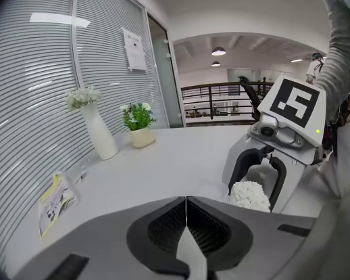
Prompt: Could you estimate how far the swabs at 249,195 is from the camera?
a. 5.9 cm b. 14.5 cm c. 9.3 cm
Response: c

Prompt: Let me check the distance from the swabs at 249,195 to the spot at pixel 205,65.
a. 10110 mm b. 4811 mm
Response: b

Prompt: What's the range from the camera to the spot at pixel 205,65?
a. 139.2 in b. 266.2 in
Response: a

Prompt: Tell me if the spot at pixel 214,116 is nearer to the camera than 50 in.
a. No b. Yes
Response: a

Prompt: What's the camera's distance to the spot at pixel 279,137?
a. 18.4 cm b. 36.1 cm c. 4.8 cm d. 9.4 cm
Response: d

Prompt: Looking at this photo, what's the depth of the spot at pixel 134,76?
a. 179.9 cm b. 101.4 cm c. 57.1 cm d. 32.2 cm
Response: b

